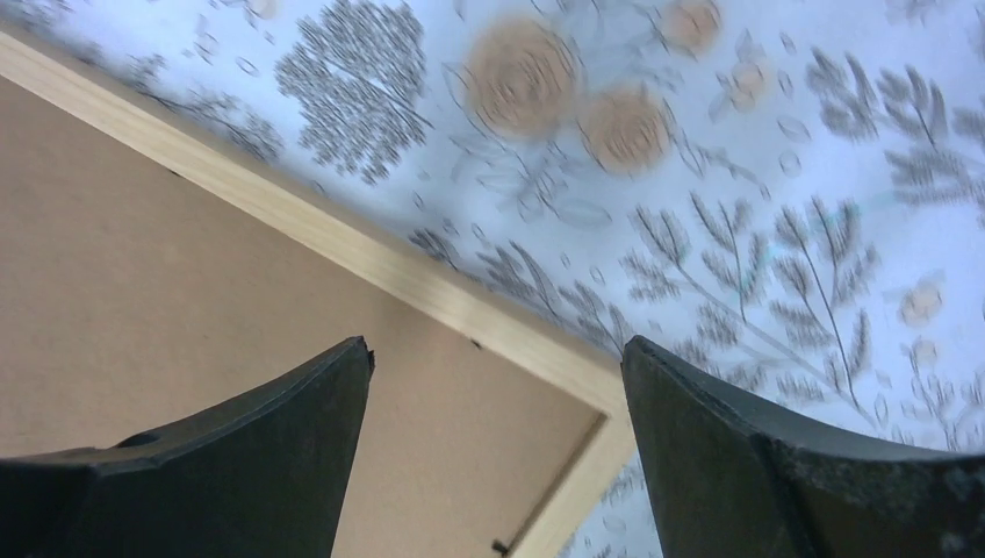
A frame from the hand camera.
Prompt: left or right of the gripper, the leaf-print cloth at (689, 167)?
Response: right

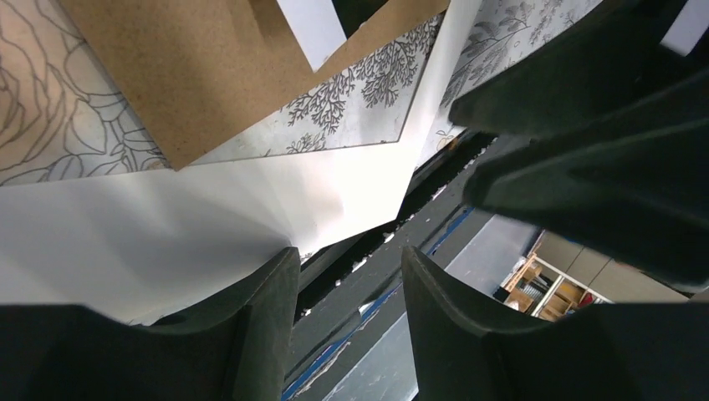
Prompt: left or right of the gripper, the brown backing board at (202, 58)?
Response: left

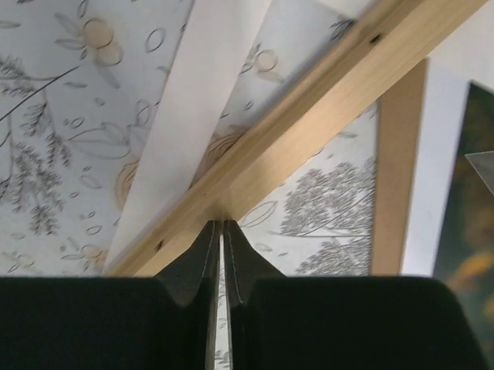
Prompt: left or right of the gripper, the wooden frame bar at (423, 9)?
Response: right

